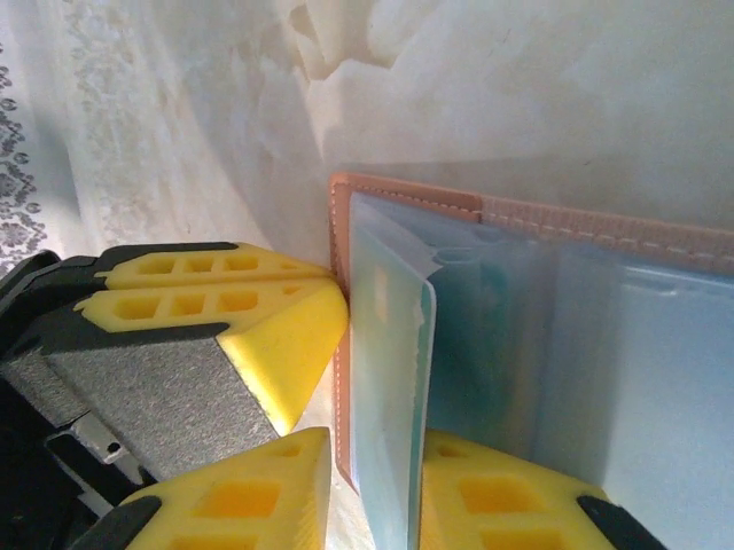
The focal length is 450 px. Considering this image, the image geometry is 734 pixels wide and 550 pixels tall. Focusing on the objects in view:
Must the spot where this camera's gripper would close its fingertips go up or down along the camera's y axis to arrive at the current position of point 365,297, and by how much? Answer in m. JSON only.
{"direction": "up", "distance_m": 0.031}

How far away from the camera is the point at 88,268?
0.410ft

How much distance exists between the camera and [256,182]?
0.552 ft

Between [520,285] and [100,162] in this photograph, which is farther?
[100,162]

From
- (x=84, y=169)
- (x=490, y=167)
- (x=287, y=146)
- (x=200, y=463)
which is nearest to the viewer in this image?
(x=490, y=167)

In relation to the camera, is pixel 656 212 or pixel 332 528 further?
pixel 332 528

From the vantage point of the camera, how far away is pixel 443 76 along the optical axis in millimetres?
94

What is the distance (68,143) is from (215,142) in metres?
0.423

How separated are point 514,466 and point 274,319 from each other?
0.199ft

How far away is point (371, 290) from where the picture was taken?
106 mm

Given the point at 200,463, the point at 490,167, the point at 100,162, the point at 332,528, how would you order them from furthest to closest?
the point at 100,162
the point at 332,528
the point at 200,463
the point at 490,167

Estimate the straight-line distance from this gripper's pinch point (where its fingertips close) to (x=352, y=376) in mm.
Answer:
35

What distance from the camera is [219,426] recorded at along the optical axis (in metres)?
0.108

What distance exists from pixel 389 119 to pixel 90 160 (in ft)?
1.363

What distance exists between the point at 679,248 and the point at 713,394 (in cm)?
2.1

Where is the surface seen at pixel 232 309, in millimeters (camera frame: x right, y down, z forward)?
(-35, 8, 116)

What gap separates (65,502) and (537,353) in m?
0.114

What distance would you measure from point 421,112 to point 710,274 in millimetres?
63

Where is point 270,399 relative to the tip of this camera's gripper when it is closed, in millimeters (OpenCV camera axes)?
(-24, -7, 14)

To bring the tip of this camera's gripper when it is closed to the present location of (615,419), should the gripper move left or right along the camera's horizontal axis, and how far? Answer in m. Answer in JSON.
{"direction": "right", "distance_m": 0.041}

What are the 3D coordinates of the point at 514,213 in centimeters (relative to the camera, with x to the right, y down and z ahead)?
(2.8, -1.3, 8.7)

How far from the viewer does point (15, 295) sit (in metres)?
0.116

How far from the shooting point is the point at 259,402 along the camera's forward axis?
10.7cm

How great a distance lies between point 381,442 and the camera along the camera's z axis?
0.344 ft

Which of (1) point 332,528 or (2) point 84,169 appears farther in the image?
(2) point 84,169

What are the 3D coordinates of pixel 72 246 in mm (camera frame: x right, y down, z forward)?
(-383, -43, 581)

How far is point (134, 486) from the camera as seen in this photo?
124mm
